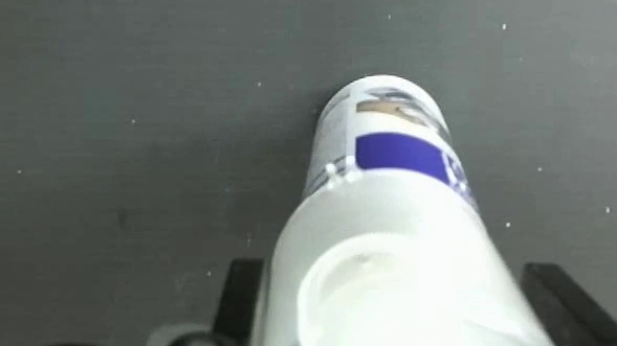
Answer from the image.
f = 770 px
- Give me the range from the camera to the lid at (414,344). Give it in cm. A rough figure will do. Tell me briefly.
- Depth: 14 cm.
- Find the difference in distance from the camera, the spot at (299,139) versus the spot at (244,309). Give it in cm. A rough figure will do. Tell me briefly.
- by 24 cm
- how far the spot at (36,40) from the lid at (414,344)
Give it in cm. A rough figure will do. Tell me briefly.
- About 29 cm, straight-line.
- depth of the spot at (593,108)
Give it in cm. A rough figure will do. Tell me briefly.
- 36 cm from the camera.
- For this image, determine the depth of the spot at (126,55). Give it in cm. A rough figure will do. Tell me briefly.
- About 37 cm from the camera.
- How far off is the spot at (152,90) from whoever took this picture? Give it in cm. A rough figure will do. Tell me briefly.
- About 37 cm.
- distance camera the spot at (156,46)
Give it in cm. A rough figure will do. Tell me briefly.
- Close to 36 cm.
